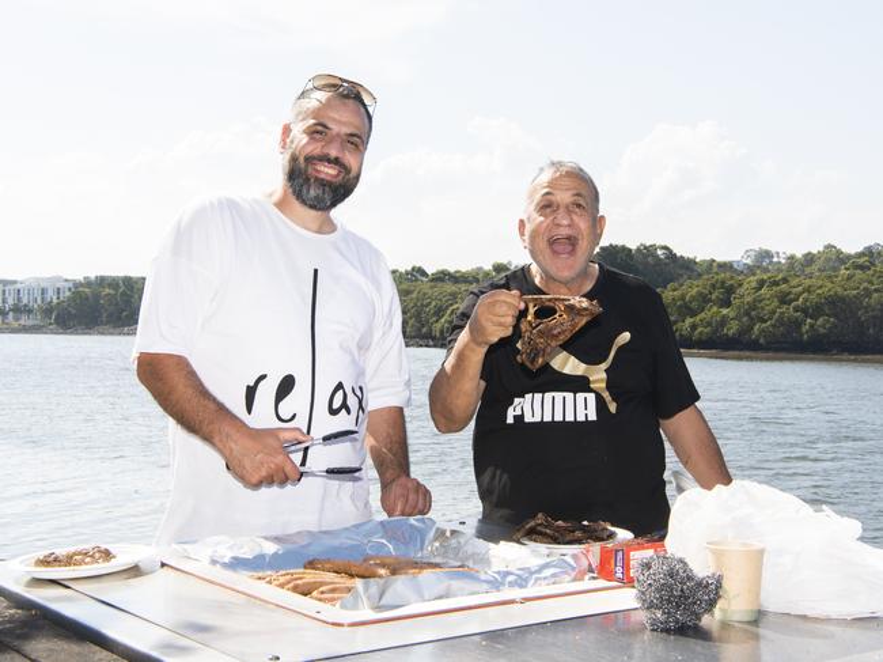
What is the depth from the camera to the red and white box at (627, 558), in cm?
258.8
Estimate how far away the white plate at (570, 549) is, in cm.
284.6
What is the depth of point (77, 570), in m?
2.521
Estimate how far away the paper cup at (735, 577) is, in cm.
227.3
